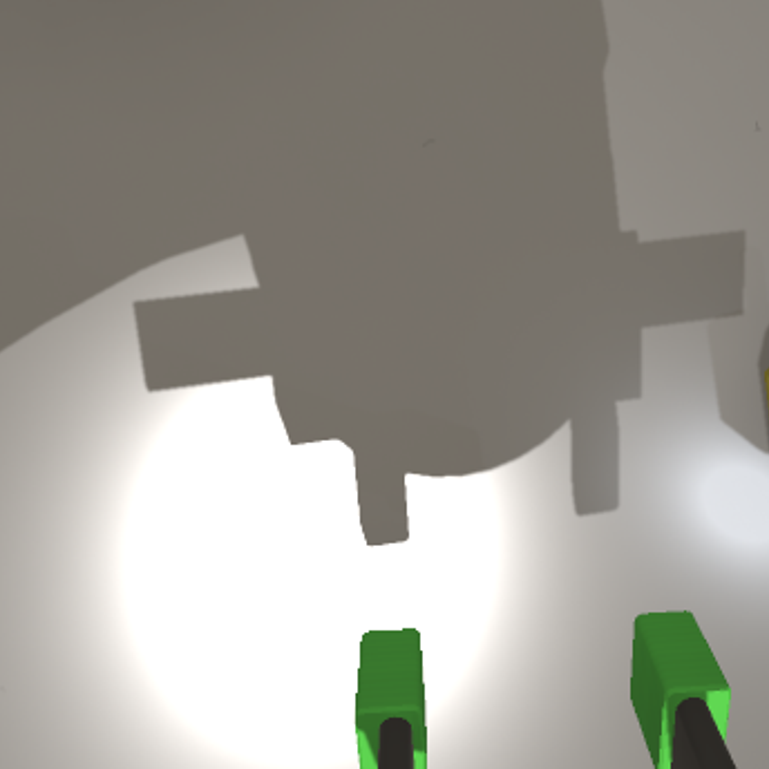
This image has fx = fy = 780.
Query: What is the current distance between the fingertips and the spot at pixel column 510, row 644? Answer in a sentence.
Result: The distance separating the spot at pixel column 510, row 644 from the fingertips is 4.4 cm.
